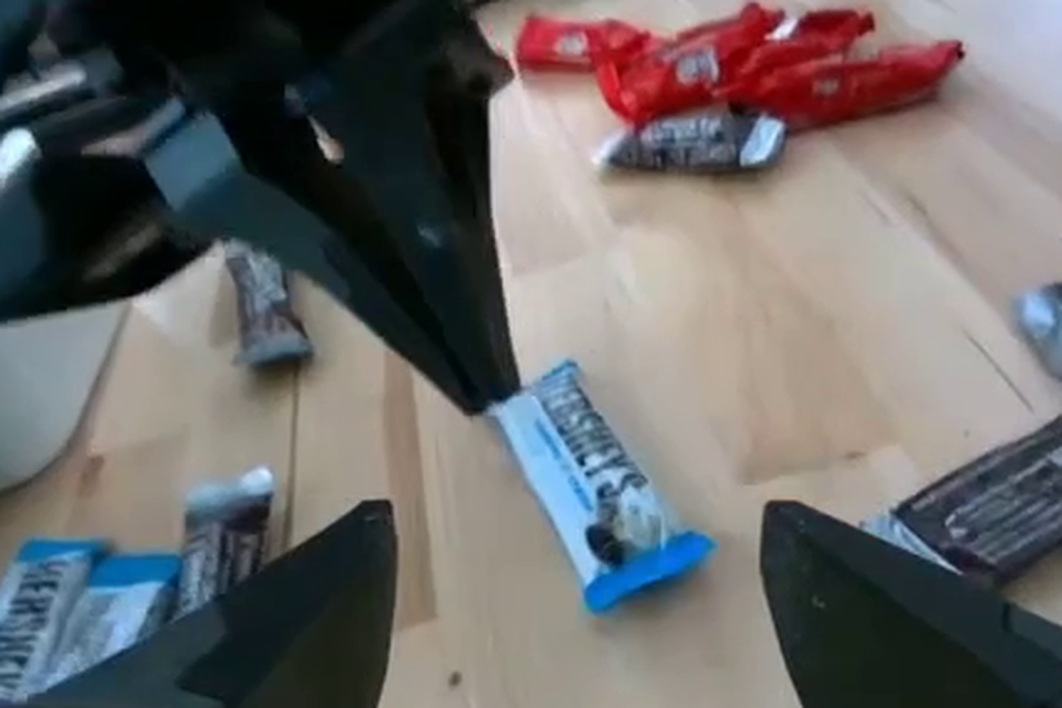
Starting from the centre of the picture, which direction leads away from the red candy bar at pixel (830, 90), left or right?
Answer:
Left
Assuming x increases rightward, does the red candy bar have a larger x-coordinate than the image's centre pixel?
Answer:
Yes
